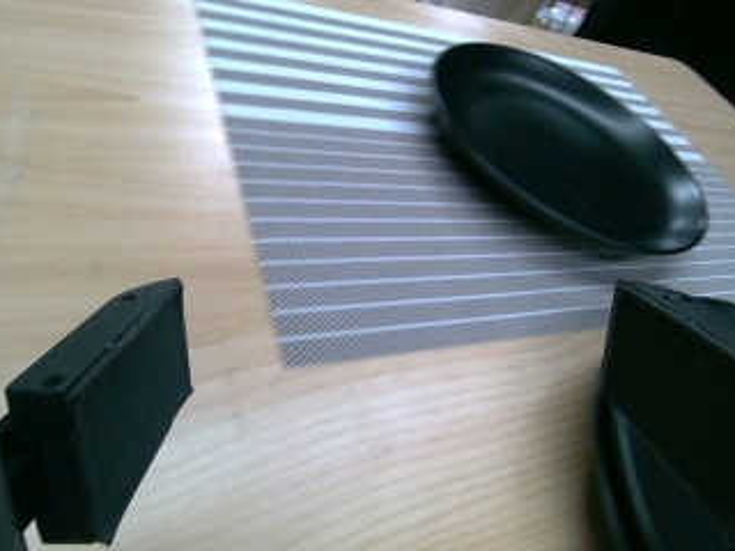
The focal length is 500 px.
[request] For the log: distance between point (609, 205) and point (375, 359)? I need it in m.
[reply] 0.227
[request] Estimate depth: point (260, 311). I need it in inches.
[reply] 8.0
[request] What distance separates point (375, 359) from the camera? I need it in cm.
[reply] 21.0
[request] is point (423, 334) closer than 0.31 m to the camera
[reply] yes
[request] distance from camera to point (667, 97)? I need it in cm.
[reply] 55.0
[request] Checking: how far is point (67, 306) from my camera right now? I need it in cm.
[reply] 17.6
